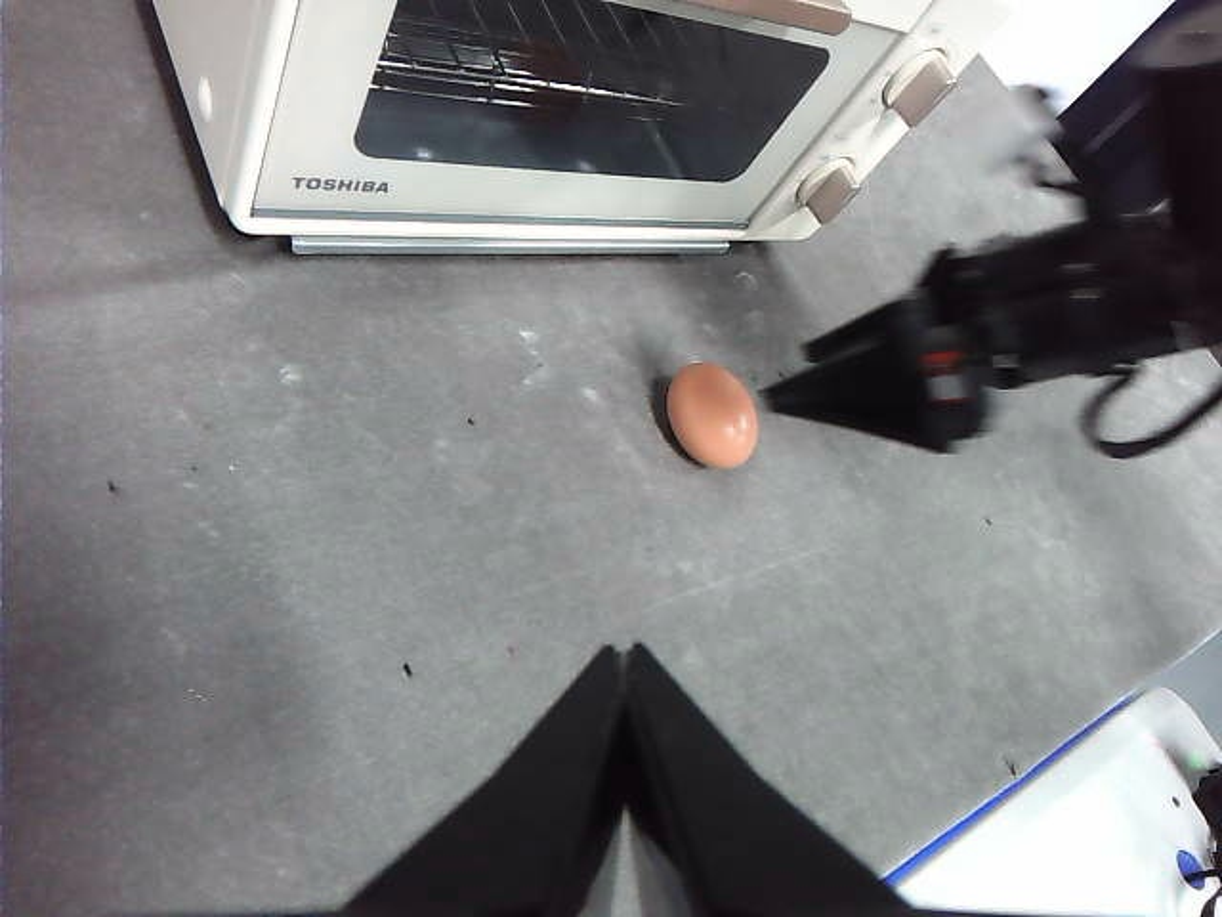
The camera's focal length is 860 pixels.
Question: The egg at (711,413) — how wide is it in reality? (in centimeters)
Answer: 4.9 centimetres

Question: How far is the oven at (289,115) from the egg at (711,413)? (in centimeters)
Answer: 23.6 centimetres

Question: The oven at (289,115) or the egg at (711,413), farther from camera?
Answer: the egg

